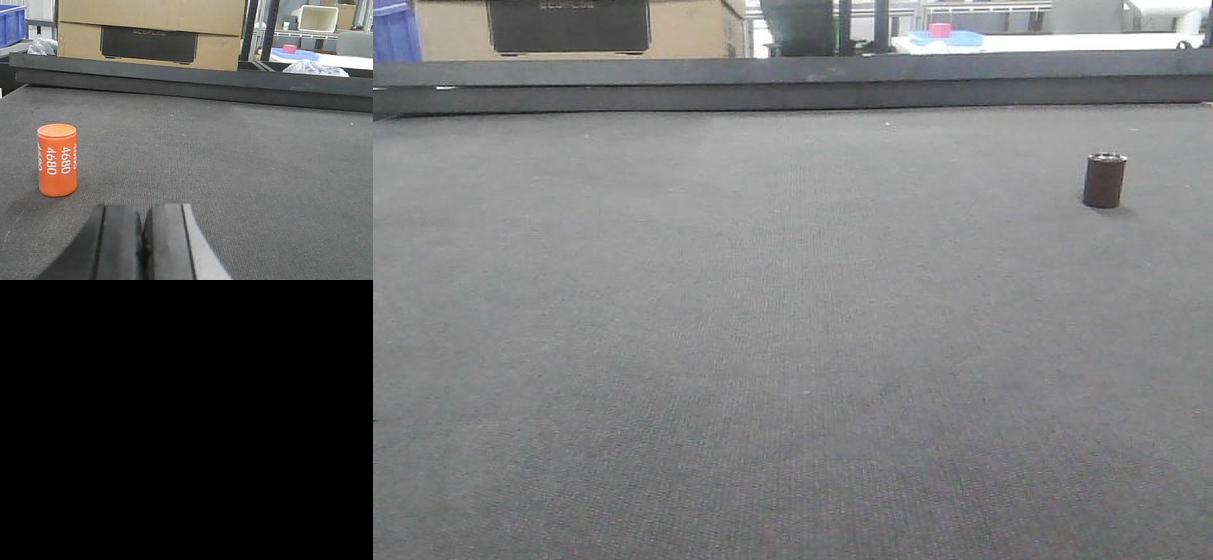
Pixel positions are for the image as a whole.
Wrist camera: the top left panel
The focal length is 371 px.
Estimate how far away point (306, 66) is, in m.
1.605
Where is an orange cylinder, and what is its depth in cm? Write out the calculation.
Position in the image: (56, 159)
Endpoints: (57, 123), (58, 196)
Span in pixels = sqrt((58 - 57)^2 + (196 - 123)^2) = 73 px
Physical span ≈ 8.5 cm
Distance from the camera = focal length * physical span / span in pixels = 371 * 8.5 / 73 = 43.2 cm
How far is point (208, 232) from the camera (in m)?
0.391
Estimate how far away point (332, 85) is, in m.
0.886
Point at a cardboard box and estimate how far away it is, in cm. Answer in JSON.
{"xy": [152, 16], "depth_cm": 89.1}
